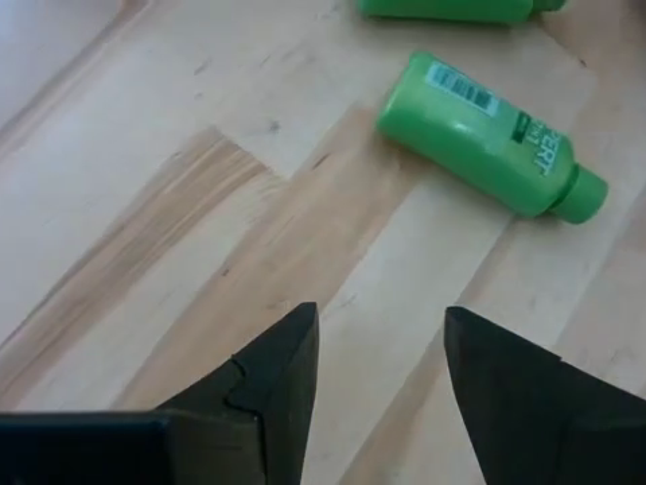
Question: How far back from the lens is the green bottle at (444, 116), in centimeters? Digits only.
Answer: 16.8

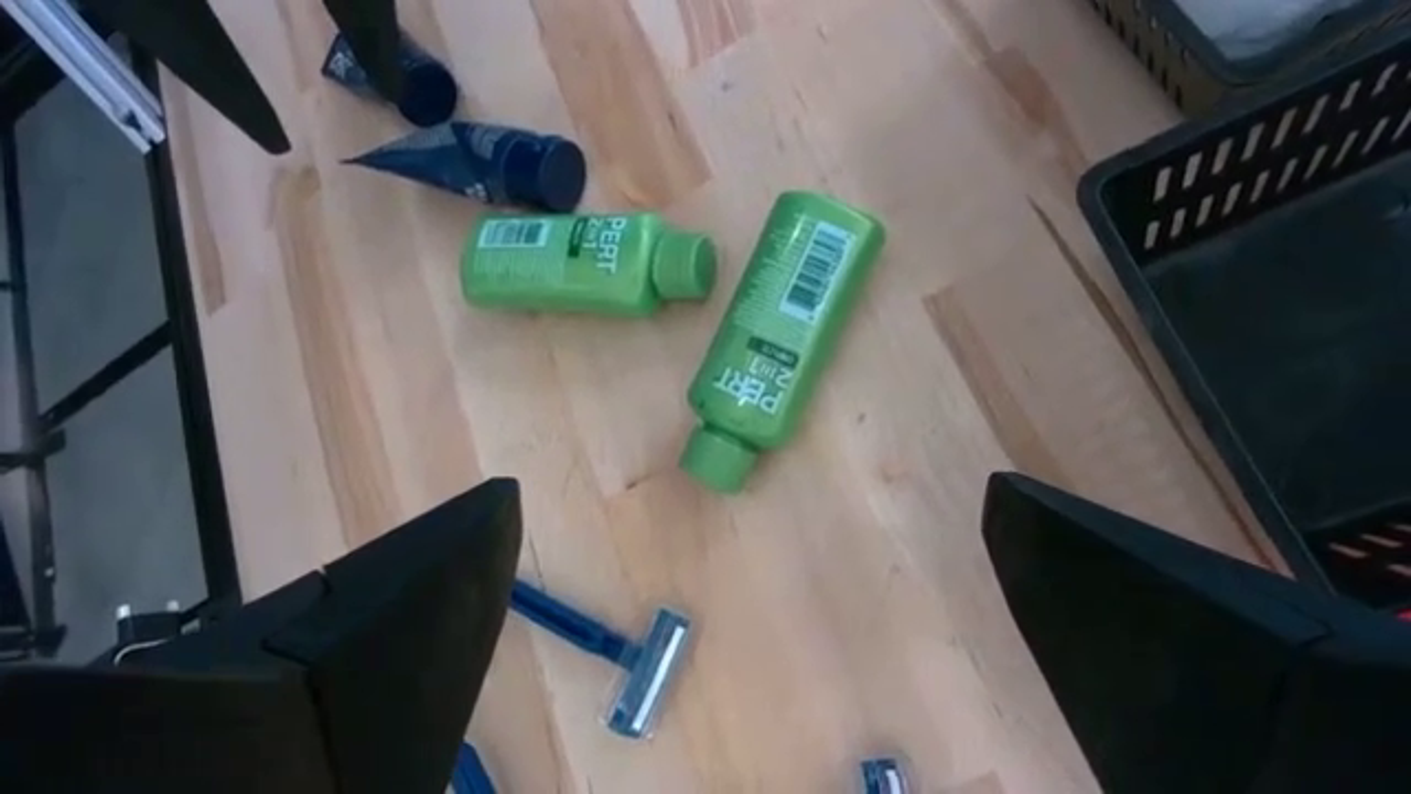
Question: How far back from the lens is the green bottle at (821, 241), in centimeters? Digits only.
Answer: 22.3

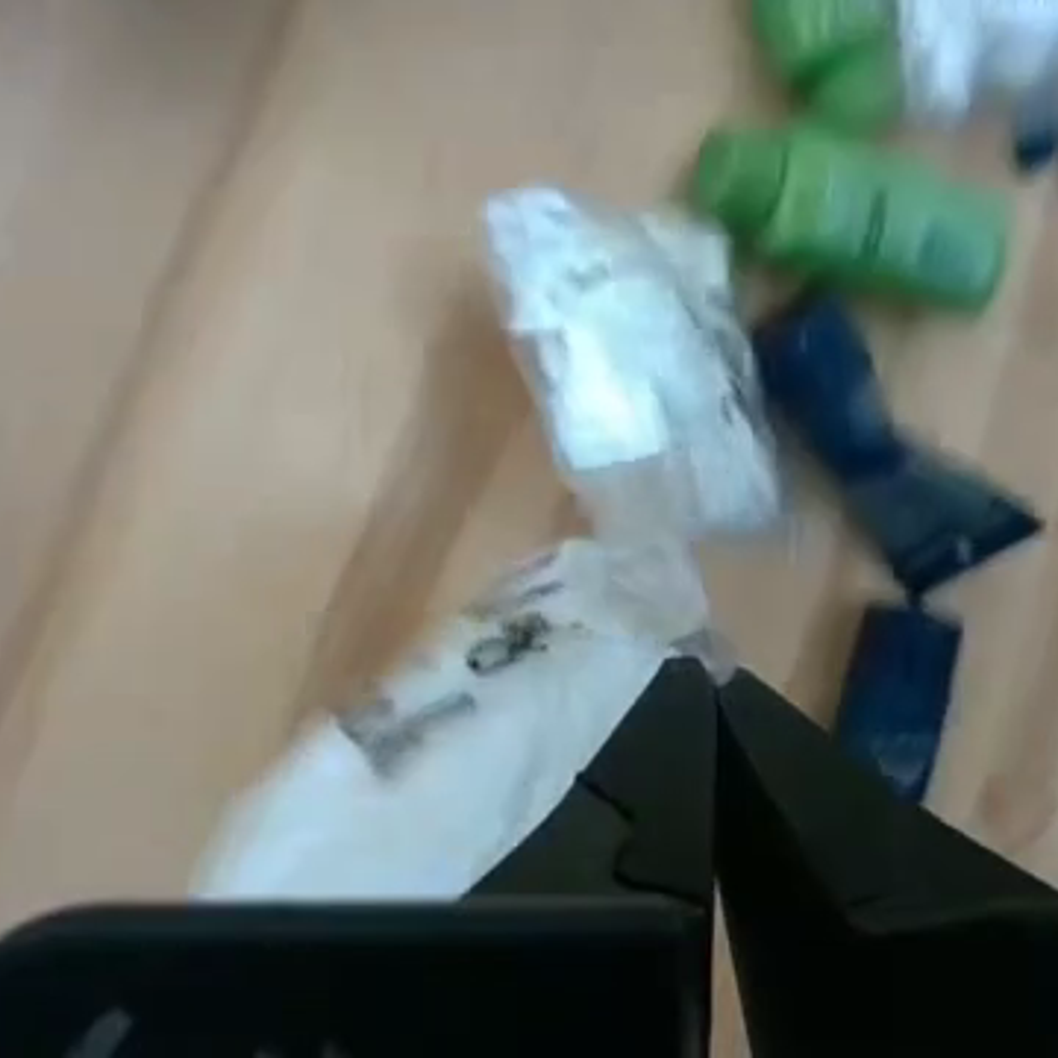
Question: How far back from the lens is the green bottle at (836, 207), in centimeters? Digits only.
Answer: 24.7

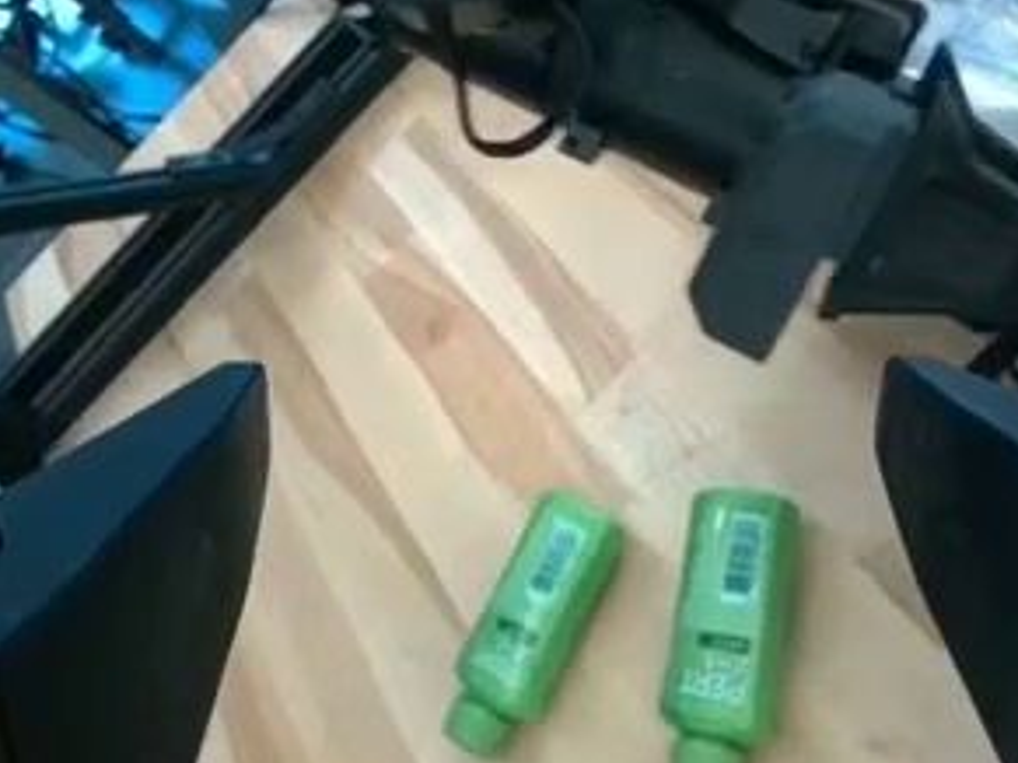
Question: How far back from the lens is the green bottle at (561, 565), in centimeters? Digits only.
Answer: 42.0

